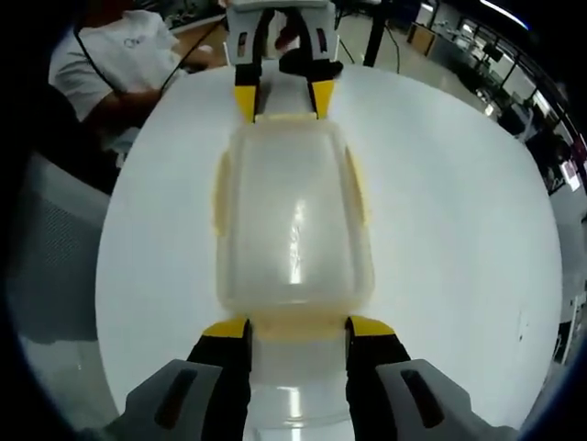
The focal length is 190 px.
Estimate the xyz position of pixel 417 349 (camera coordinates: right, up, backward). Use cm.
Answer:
(10.4, -10.6, -11.8)

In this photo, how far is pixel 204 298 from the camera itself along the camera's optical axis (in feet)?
0.429

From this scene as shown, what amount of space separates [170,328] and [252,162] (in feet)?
0.541

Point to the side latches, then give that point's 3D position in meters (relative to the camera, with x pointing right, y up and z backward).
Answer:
[356,188], at (0.052, 0.032, -0.163)

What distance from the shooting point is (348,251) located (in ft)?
0.473

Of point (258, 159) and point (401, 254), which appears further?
point (258, 159)

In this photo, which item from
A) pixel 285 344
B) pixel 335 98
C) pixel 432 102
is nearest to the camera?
pixel 285 344

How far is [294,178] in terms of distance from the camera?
164mm

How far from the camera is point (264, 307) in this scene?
0.122m

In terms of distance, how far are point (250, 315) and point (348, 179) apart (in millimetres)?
136

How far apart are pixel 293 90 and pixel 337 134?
99 millimetres

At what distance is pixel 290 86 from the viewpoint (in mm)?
214

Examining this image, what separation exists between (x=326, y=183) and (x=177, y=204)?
138 mm

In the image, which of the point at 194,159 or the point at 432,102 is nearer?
the point at 194,159

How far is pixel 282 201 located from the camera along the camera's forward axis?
154mm

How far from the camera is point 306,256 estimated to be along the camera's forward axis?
0.134 meters

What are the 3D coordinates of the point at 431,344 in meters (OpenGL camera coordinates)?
(0.121, -0.106, -0.118)

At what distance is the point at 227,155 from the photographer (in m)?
0.172
